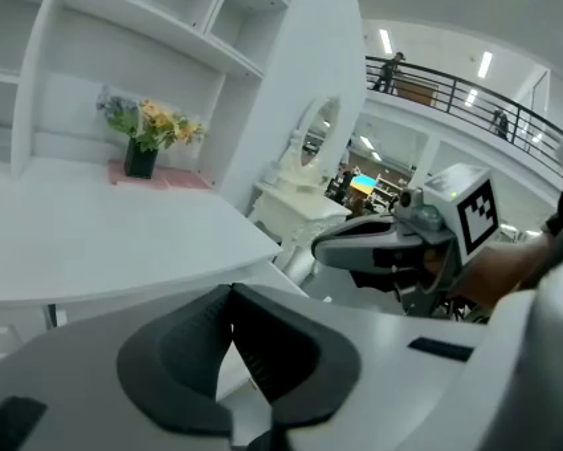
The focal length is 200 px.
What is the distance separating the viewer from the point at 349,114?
6.444 ft

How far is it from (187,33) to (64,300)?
691 mm

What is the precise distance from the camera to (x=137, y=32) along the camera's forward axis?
0.359 metres

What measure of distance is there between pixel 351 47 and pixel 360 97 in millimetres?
703

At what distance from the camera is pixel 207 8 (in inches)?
13.48

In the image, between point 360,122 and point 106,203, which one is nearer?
point 106,203

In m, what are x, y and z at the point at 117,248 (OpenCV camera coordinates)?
(-0.308, 0.058, 0.304)

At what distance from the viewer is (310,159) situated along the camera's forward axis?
180.5 centimetres

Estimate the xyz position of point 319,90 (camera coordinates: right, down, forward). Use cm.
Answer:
(33.9, -99.8, 133.7)

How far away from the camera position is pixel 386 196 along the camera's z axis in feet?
17.895

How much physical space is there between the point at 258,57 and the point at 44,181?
0.849 meters

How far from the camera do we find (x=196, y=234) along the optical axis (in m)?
0.493

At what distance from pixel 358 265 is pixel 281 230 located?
1096mm

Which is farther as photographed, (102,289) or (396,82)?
(396,82)

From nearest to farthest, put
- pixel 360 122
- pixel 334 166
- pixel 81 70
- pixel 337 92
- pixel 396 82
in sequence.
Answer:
pixel 81 70 → pixel 337 92 → pixel 334 166 → pixel 396 82 → pixel 360 122

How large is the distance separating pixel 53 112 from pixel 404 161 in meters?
6.234

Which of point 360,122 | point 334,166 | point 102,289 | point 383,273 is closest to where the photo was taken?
point 383,273

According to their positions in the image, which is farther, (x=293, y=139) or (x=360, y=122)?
(x=360, y=122)

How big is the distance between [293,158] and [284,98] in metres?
0.461

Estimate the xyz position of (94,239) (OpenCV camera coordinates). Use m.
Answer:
(-0.352, 0.043, 0.283)

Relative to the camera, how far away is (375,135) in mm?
4869

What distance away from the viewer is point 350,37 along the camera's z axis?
4.219 ft

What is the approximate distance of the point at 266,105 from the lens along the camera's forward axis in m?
1.006
